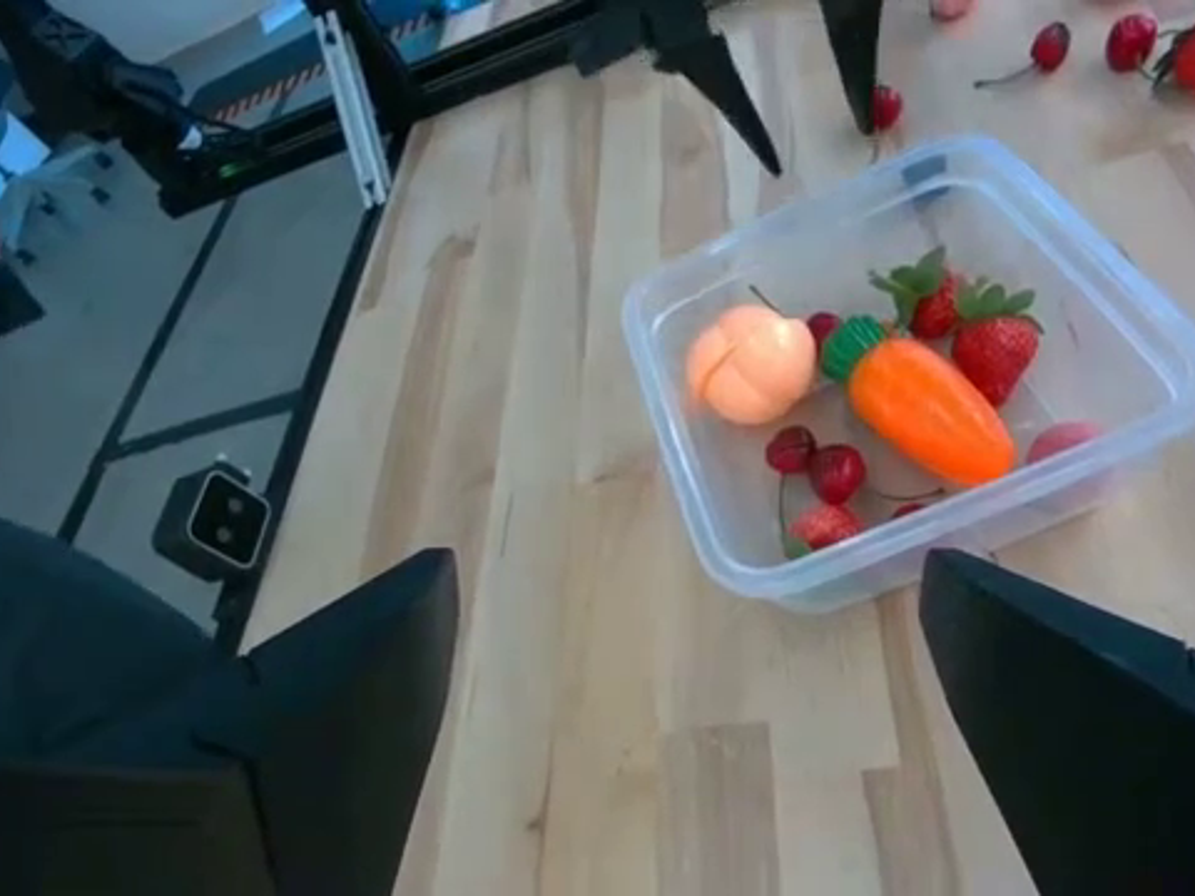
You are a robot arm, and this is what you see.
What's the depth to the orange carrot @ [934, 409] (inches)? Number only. 11.8
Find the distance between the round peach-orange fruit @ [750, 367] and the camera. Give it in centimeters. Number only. 33.7
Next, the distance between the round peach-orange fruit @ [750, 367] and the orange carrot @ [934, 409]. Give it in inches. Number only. 3.0
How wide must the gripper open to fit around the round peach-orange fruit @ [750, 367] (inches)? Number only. 2.2
